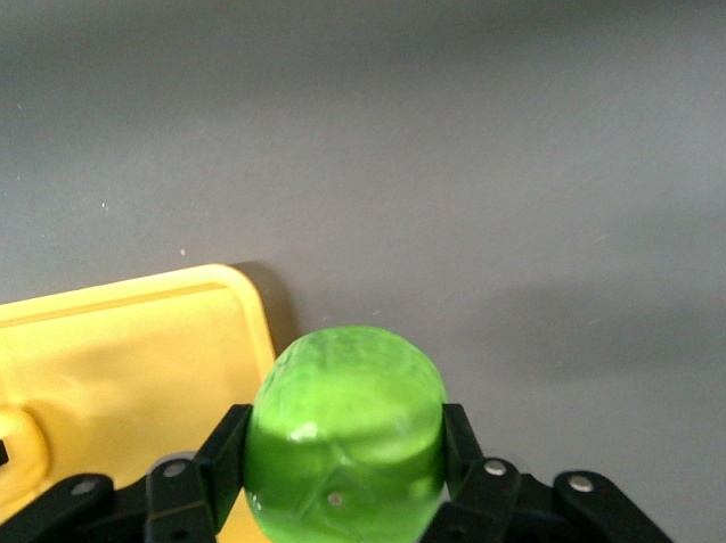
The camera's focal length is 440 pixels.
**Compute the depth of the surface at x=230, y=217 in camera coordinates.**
about 35.7cm

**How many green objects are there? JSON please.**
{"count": 1}

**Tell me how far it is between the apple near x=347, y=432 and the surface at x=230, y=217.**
about 27.0cm

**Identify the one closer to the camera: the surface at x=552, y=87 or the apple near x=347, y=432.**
the apple near x=347, y=432

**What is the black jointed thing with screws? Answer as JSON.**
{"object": "gripper"}

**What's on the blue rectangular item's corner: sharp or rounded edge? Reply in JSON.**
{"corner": "rounded", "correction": "the rectangular item is yellow, not blue"}

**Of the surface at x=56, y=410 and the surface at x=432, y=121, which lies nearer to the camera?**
the surface at x=432, y=121

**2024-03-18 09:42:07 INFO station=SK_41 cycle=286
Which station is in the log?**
The station in the log is SK_41.

